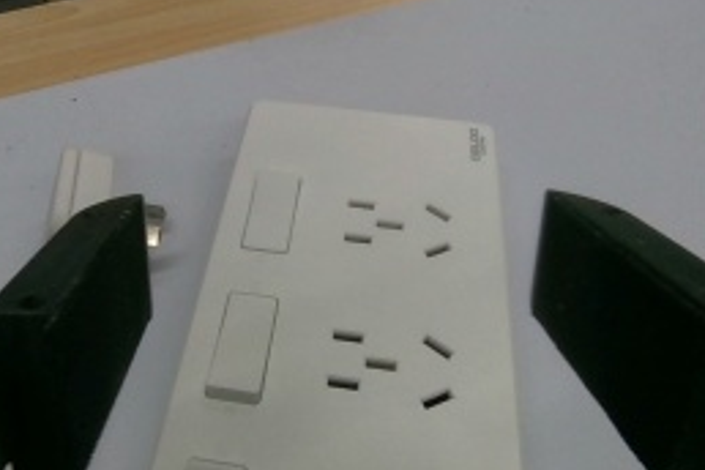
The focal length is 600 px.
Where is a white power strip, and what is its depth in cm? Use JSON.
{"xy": [342, 422], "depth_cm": 14.2}
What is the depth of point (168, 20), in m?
0.316
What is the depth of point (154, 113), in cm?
24.3
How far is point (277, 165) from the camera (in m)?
0.193
